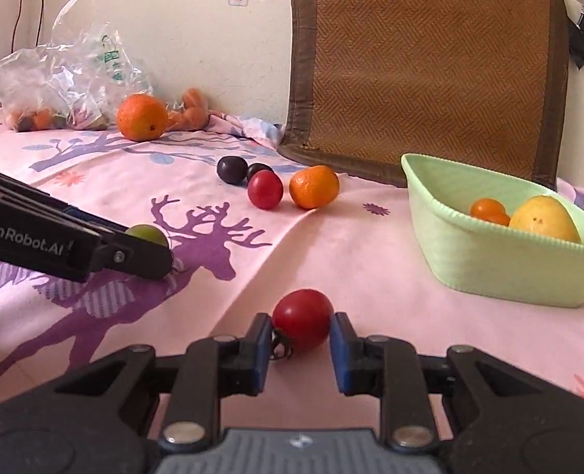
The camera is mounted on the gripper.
Between the spot at pixel [186, 297] and the red tomato located at [301, 319], the nearer to the camera turns out to be the red tomato located at [301, 319].
In this image, the depth of the spot at pixel [188, 402] is roughly 2.6 inches.
The spot at pixel [510, 92] and the red tomato located at [301, 319] are 17.6 inches apart.
The spot at pixel [428, 336] appears at a camera distance of 7.5 inches.
The spot at pixel [453, 97] sits 17.7 inches from the camera.
Seen from the camera, the spot at pixel [43, 142] lies at a depth of 16.2 inches.
